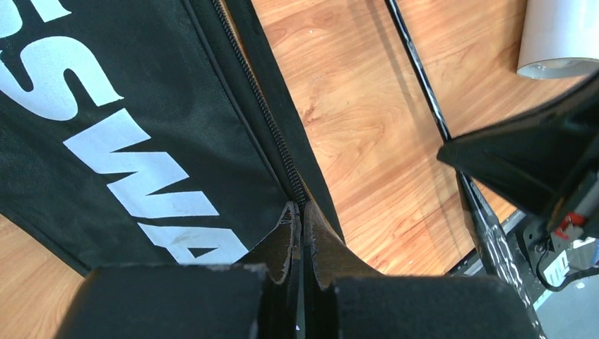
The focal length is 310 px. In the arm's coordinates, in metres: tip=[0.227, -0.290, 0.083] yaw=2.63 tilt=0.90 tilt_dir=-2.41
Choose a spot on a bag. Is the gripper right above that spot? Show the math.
Bag: at (159, 160)
Going straight down, the gripper lands at: (273, 196)
Gap right in the picture ≈ -0.065 m
Gap up in the picture ≈ 0.022 m
Picture right, in the arm's axes = (cos(yaw), sin(yaw)) = (cos(2.63), sin(2.63)) = (-0.872, 0.490)
Picture up, in the arm's axes = (-sin(yaw), cos(yaw)) = (-0.490, -0.872)
Move = gap right × picture right + gap up × picture up = -0.065 × (-0.872, 0.490) + 0.022 × (-0.490, -0.872) = (0.046, -0.051) m
Goal = tip + move = (0.227, -0.290) + (0.046, -0.051) = (0.273, -0.341) m
Length of the move = √(0.046² + (-0.051)²) = 0.069 m
Lined up (within 0.02 m)? 0.069 ≥ 0.02, so no
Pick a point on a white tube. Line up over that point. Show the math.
White tube: at (560, 37)
Going straight down, the gripper lands at: (273, 196)
Gap right in the picture ≈ 0.257 m
Gap up in the picture ≈ 0.134 m
Picture right, in the arm's axes = (cos(yaw), sin(yaw)) = (cos(2.63), sin(2.63)) = (-0.872, 0.490)
Picture up, in the arm's axes = (-sin(yaw), cos(yaw)) = (-0.490, -0.872)
Move = gap right × picture right + gap up × picture up = 0.257 × (-0.872, 0.490) + 0.134 × (-0.490, -0.872) = (-0.290, 0.009) m
Goal = tip + move = (0.227, -0.290) + (-0.290, 0.009) = (-0.063, -0.281) m
Length of the move = √((-0.290)² + 0.009²) = 0.290 m
Lined up already (within 0.02 m)? 0.290 ≥ 0.02, so no
